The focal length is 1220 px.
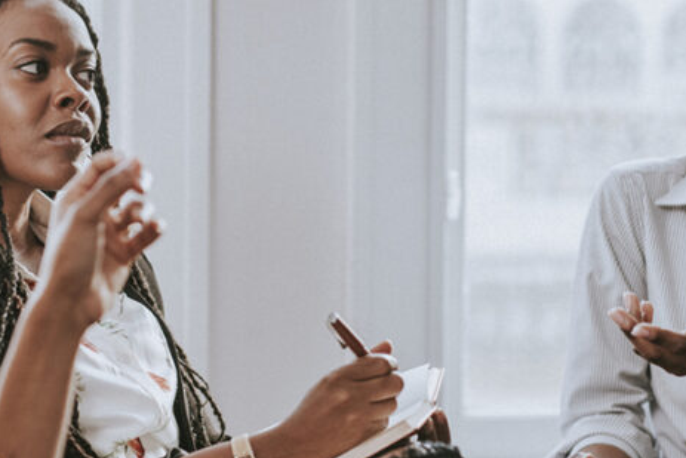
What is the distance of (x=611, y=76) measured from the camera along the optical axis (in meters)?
2.48

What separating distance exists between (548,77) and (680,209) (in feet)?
2.23

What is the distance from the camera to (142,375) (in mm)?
1565

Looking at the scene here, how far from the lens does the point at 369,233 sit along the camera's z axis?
2211 millimetres

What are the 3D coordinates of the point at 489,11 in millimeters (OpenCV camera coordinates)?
(294, -436, 2436)

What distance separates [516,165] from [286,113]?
0.53 metres

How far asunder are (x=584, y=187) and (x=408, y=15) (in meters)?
0.55

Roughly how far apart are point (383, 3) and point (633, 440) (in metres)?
0.93

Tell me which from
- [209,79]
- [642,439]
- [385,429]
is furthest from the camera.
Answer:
[209,79]

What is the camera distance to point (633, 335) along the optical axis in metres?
1.44

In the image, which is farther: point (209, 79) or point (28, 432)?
point (209, 79)

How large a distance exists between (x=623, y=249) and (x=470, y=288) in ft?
2.08

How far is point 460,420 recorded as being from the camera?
2.40 m

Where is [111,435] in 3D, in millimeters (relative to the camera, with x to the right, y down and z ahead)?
(-280, 250, 1479)

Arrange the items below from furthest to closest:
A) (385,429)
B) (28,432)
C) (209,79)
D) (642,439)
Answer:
1. (209,79)
2. (642,439)
3. (385,429)
4. (28,432)

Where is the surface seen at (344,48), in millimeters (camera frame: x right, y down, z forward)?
(3, -328, 2220)

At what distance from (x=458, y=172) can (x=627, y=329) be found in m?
0.93

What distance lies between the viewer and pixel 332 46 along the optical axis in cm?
221

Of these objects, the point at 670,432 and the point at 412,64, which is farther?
the point at 412,64

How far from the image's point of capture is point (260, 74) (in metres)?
2.19

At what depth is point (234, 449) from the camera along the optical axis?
4.74ft

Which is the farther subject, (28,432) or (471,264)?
(471,264)

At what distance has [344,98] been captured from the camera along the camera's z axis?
7.29ft
